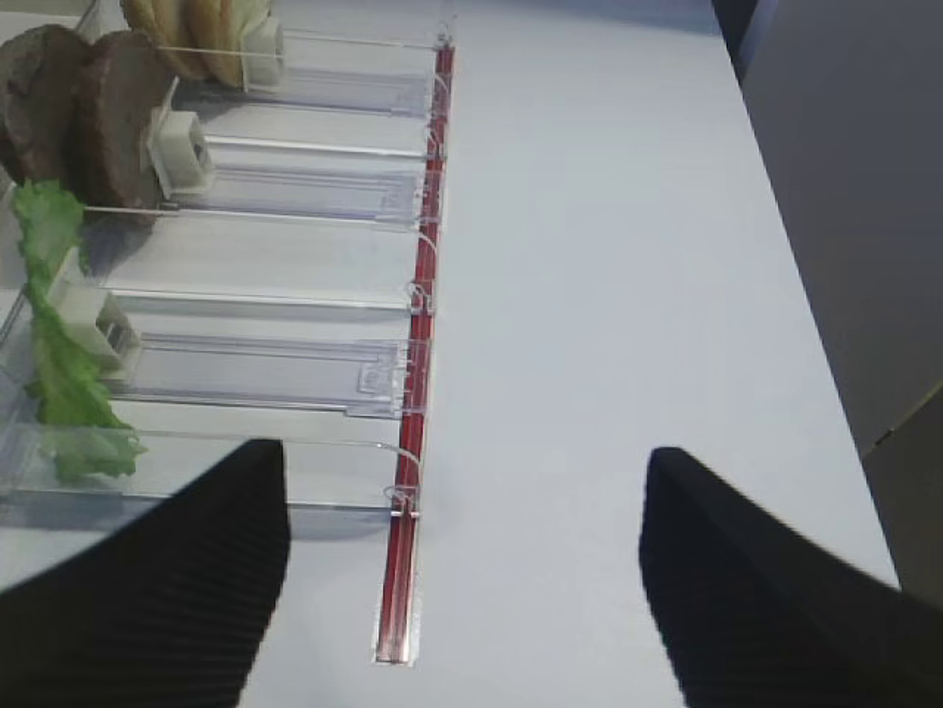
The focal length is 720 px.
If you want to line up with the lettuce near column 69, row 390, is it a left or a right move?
Left.
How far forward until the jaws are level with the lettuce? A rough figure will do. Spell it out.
One hundred forty-seven millimetres.
